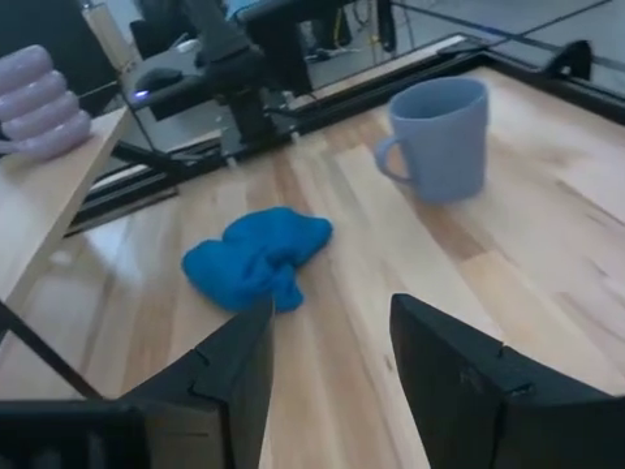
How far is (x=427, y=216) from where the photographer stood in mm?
422

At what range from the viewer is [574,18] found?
9.725ft

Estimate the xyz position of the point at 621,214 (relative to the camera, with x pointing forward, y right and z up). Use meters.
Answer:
(0.350, 0.249, 0.016)

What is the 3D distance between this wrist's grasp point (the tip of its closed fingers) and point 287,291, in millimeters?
264

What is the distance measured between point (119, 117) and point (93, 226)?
21.4 cm

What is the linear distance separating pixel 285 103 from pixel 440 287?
0.515 metres

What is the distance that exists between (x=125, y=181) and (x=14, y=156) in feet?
0.631

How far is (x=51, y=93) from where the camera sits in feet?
1.441

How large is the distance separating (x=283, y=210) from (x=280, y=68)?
632 millimetres

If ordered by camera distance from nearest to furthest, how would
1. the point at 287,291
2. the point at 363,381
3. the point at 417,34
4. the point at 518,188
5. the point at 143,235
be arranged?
the point at 363,381 < the point at 287,291 < the point at 518,188 < the point at 143,235 < the point at 417,34

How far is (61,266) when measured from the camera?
58.0 centimetres

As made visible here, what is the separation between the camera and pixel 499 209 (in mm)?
400

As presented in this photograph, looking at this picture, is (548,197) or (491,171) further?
(491,171)

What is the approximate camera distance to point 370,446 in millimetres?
265

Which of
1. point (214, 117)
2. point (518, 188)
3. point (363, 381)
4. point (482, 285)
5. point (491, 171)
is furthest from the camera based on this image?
point (214, 117)

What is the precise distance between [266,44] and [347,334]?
81.5 cm

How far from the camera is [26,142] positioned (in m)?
0.446

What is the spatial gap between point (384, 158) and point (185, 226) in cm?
29.6

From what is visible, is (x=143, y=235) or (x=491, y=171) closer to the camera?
(x=491, y=171)

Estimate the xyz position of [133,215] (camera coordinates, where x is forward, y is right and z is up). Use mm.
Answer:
(637, -277, 29)

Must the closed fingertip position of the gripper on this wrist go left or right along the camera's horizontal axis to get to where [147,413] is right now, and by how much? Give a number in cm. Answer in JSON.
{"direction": "left", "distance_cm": 1.9}

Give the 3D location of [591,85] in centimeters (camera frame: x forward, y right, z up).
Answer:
(49.1, 31.6, 16.9)

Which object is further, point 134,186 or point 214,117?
point 214,117

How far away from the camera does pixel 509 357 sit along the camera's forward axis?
71mm

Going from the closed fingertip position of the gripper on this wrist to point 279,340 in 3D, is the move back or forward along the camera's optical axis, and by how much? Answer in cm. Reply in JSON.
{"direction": "forward", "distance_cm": 24.5}

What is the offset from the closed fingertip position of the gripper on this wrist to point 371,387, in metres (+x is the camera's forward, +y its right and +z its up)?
(0.187, 0.036, -0.088)

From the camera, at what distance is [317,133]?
66.3cm
